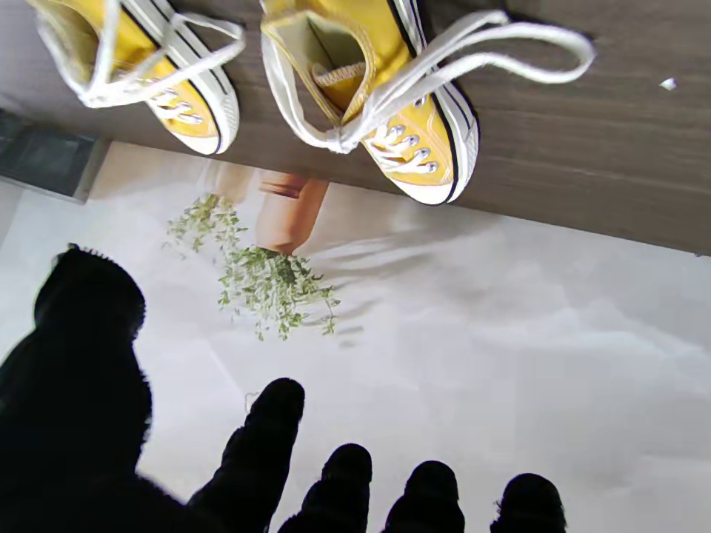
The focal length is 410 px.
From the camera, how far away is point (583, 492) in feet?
1.225

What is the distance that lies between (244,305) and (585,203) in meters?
0.380

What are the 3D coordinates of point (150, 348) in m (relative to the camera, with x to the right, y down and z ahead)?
(-0.281, 0.112, 0.522)

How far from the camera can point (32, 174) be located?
63.2cm

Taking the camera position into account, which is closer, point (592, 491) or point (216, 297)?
point (592, 491)

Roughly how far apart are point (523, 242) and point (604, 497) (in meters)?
0.244

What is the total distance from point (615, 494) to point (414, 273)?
0.270m

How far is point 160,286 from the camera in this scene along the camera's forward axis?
54.6 cm

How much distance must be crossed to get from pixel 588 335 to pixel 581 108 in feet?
0.756

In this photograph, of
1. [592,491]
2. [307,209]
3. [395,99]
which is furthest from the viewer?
[307,209]

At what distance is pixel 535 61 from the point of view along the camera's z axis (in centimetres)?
24.5

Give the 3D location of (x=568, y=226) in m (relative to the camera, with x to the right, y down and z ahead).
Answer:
(0.212, -0.039, 0.433)

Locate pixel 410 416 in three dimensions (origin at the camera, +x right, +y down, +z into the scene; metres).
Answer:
(0.056, 0.157, 0.422)

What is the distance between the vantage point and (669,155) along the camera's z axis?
11.24 inches

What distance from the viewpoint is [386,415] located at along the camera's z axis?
0.428m

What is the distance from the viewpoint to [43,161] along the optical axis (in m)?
0.634

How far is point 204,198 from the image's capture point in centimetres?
56.6

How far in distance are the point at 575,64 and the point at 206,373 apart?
0.469m

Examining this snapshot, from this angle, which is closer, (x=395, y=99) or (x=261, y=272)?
(x=395, y=99)

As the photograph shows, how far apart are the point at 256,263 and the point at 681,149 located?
41.4 cm

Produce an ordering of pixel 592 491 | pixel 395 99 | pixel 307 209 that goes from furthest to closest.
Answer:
pixel 307 209 > pixel 592 491 > pixel 395 99

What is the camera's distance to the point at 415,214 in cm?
47.8
